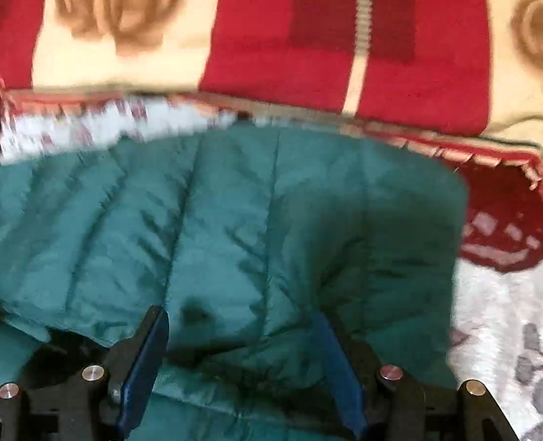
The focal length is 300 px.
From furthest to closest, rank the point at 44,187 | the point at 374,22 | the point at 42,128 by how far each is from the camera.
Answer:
the point at 42,128 → the point at 374,22 → the point at 44,187

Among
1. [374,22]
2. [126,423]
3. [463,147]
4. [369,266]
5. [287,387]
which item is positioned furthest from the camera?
[463,147]

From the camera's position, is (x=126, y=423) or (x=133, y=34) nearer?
(x=126, y=423)

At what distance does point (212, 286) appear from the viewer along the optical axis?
0.156 m

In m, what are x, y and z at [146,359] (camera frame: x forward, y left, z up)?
(0.078, 0.036, -0.041)

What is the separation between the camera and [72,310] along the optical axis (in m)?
0.147

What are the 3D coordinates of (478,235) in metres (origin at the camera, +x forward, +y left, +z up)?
(0.227, -0.186, -0.011)

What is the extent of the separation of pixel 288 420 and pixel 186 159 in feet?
0.572

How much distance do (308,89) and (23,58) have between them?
0.401 m

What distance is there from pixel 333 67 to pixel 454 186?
15.2 centimetres

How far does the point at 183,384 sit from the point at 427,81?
30.6cm

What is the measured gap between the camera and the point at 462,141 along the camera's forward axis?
253 millimetres

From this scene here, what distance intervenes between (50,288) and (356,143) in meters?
0.226

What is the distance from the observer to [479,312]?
0.565 ft

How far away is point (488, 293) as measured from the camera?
18.2 cm

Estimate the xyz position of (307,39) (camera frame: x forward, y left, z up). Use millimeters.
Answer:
(246, -38, 168)

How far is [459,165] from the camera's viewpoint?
261 mm

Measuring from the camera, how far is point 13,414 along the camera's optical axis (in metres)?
0.041

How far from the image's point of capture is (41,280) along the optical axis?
15.8 cm

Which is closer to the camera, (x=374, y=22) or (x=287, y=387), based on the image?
(x=287, y=387)

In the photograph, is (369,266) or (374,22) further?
(374,22)

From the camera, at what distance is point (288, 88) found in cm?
26.5
